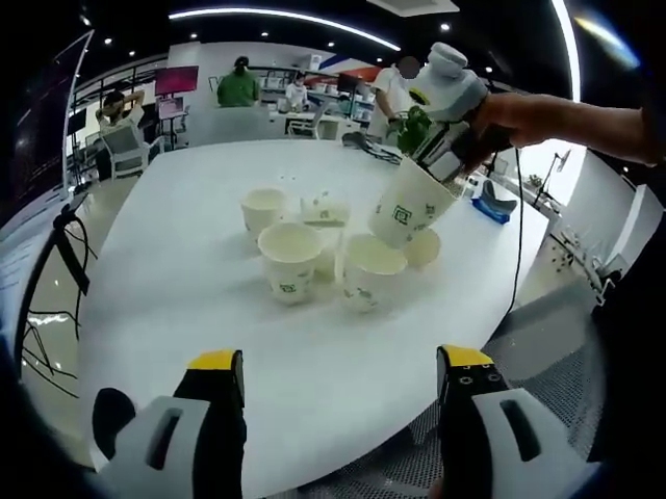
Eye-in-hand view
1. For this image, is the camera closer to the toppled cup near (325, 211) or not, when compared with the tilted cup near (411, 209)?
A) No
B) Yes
A
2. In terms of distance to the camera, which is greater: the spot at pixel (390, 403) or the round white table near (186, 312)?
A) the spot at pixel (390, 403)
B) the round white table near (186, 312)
B
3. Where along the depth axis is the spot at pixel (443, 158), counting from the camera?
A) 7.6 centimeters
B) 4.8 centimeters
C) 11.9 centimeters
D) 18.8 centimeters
D
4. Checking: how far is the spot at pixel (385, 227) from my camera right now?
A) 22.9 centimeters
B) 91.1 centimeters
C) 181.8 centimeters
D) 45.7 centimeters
A
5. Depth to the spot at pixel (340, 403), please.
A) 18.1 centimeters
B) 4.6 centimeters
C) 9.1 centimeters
A
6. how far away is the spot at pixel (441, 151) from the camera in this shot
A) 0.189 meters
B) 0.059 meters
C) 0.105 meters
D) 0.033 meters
A
